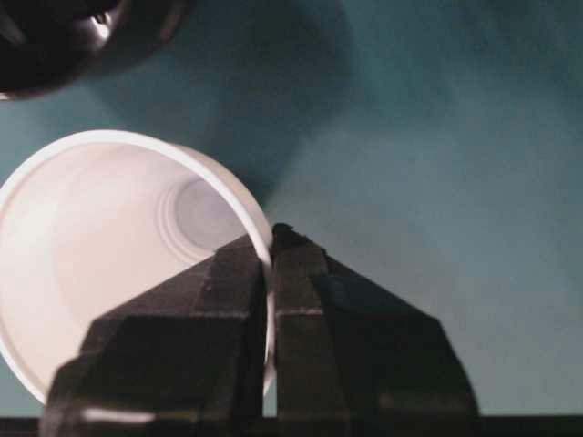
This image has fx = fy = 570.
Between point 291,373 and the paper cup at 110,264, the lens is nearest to point 291,373.
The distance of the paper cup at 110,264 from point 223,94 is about 0.07 metres.
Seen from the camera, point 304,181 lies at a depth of 0.20 metres.
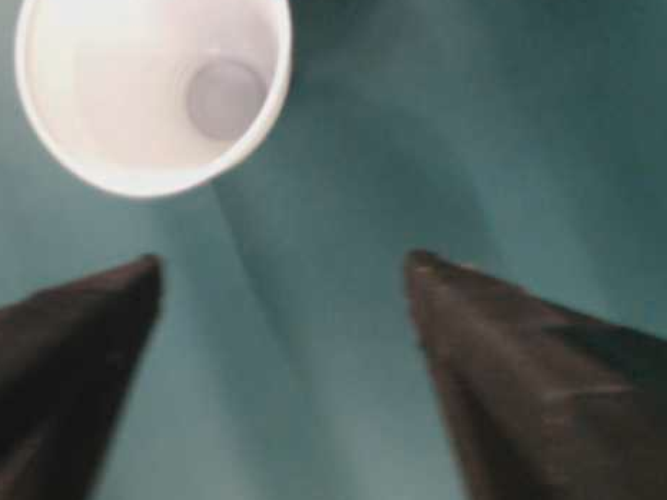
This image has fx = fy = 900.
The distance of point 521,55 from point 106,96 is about 0.14 metres.
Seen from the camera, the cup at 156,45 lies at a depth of 0.29 metres.
